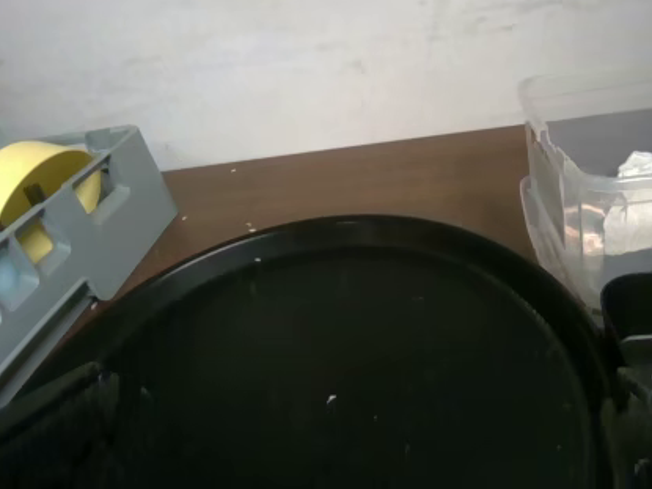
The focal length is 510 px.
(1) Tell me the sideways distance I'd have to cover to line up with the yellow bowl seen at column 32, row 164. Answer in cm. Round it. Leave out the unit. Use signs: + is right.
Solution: -26
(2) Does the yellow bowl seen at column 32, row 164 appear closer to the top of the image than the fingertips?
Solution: yes
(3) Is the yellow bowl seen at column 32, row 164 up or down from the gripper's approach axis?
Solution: down
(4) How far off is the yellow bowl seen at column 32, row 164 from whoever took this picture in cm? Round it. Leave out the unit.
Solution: 40
